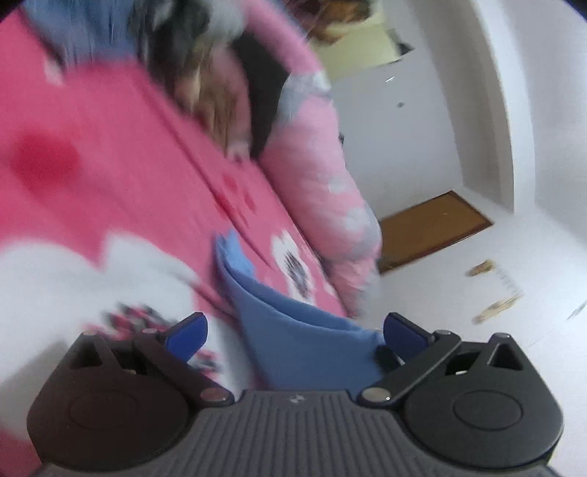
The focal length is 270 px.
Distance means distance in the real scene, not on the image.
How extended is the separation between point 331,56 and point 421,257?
6.599 ft

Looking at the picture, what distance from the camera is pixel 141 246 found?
6.84 inches

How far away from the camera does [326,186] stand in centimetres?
77.0

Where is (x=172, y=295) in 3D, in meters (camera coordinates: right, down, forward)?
(-0.099, 0.036, 0.201)

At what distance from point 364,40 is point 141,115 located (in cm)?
254.3

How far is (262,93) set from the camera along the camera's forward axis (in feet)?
1.434

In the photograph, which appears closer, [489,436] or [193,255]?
[489,436]

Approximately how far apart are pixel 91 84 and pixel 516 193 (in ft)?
10.263

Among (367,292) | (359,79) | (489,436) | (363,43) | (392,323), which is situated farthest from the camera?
(359,79)

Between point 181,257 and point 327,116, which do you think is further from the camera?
point 327,116

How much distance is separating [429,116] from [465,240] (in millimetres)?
1403

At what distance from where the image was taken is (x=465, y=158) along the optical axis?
267.5 centimetres

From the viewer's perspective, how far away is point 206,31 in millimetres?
304

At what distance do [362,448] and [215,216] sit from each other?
34.9cm

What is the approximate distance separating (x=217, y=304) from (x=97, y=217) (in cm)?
15.4

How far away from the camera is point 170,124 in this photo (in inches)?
11.94

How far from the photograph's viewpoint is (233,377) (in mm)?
232

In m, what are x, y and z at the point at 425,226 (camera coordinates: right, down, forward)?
(1.324, -0.247, 2.575)

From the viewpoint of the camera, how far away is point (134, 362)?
3.13 inches

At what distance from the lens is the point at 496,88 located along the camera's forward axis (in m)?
1.729

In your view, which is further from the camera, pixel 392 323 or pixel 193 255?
pixel 193 255

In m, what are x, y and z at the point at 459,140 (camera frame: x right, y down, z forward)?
(1.880, -1.270, 2.570)

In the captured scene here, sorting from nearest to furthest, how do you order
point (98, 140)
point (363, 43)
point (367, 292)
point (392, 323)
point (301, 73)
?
point (392, 323) < point (98, 140) < point (301, 73) < point (367, 292) < point (363, 43)
